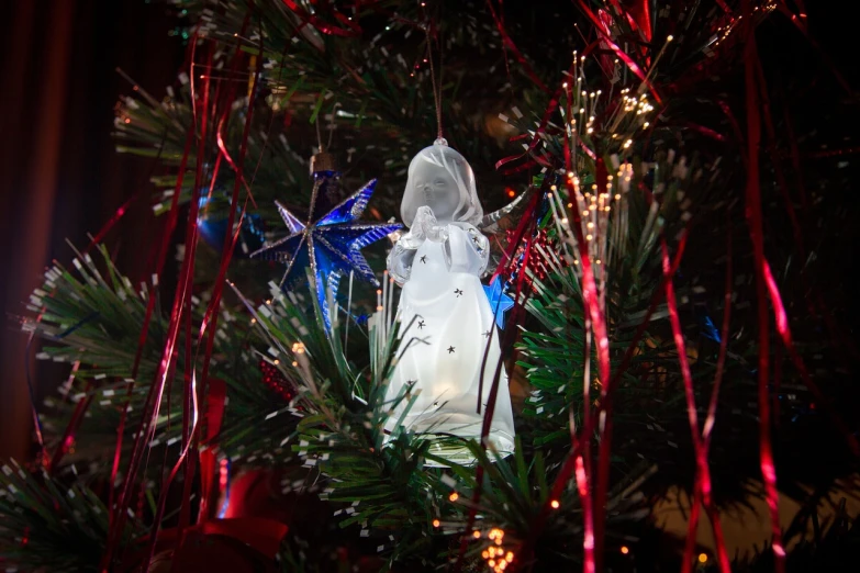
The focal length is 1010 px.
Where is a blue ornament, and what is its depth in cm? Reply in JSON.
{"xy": [327, 243], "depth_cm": 36.0}
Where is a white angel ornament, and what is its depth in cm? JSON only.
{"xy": [446, 309], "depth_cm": 33.4}
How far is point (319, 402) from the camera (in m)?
0.282
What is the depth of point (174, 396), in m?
0.360
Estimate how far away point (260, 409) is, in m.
0.354
